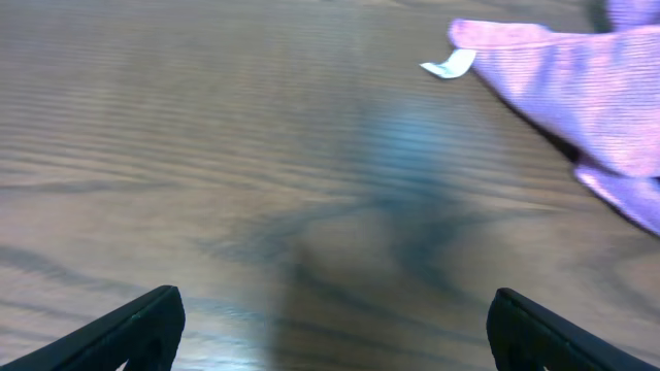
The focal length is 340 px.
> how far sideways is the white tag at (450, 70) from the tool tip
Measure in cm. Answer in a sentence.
The off-center distance of the white tag at (450, 70) from the gripper centerline is 8.9cm right.
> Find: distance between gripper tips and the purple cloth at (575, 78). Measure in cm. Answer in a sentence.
The straight-line distance between the gripper tips and the purple cloth at (575, 78) is 22.1cm.
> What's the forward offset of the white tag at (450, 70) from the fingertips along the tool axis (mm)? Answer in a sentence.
The remaining forward travel before the fingers are even with the white tag at (450, 70) is 194mm.
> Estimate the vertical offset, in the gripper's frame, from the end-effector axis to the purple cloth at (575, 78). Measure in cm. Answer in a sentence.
The gripper's vertical error to the purple cloth at (575, 78), expressed in its own frame, is 4.1cm up.
